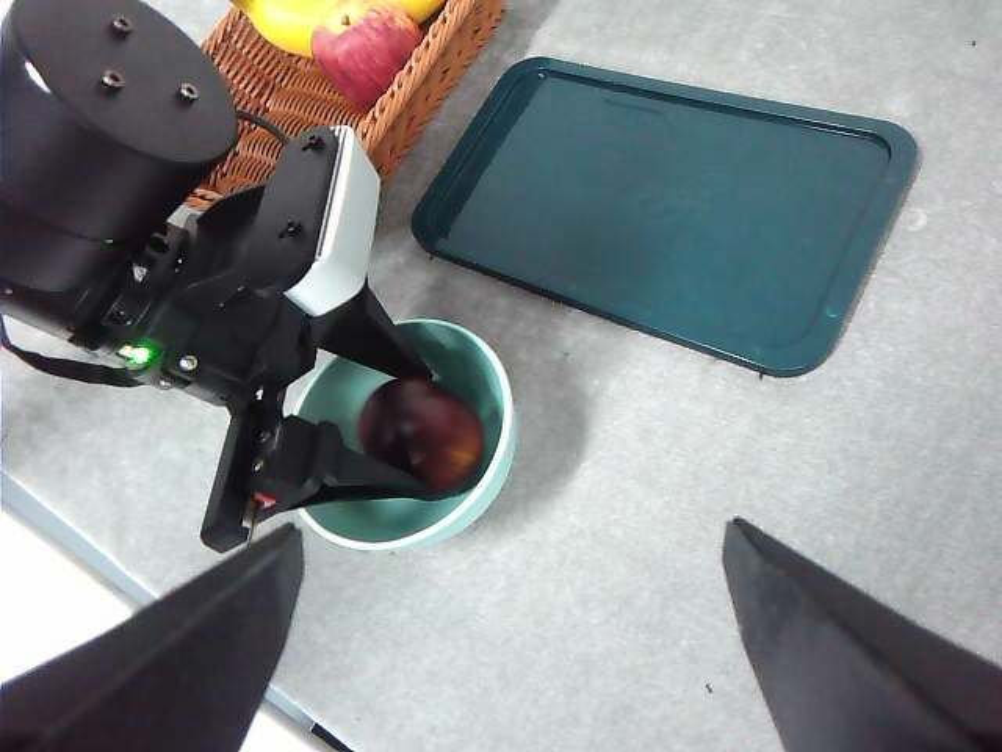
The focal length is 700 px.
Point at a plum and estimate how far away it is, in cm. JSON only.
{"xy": [421, 434], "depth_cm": 33.0}
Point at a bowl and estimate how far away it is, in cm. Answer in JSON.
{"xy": [497, 394], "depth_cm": 34.0}
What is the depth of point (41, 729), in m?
0.067
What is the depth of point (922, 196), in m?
0.374
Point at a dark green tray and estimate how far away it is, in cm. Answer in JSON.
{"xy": [672, 206], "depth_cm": 41.2}
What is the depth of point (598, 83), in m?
0.467
